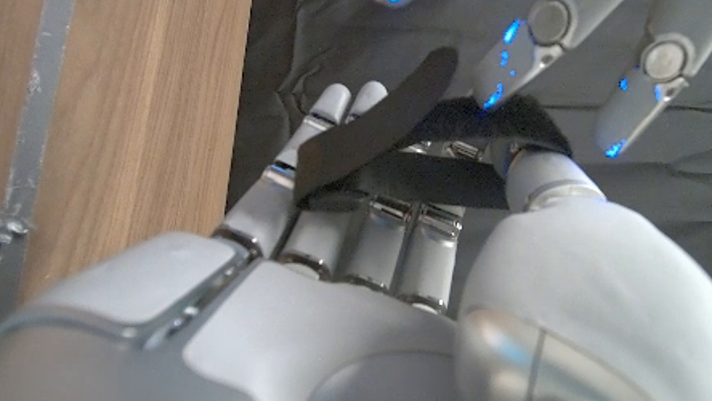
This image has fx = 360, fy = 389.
What depth would a depth sensor at the camera report for the spot at (653,287)?
[A] 2 inches
[B] 9 inches
[C] 1 inch
[D] 4 inches
A
If I'm looking through this camera, how far away is the black velcro strap at (440,182)?
[A] 4 inches
[B] 2 inches
A
Work out whether the spot at (358,66) or the spot at (541,185) is the more distant one.
[A] the spot at (541,185)
[B] the spot at (358,66)
B
Checking: how far is the spot at (138,164) from my camera right now?
[A] 14 inches
[B] 7 inches
[C] 31 inches
A
What's the camera depth reading for the spot at (613,239)?
[A] 1 inch
[B] 2 inches
B
depth check: the spot at (71,170) vs the spot at (671,29), which is farther
[A] the spot at (671,29)
[B] the spot at (71,170)
B
I need the actual distance from the spot at (138,164) to the spot at (613,239), not the on-screen one.
[A] 10 inches
[B] 15 inches
B
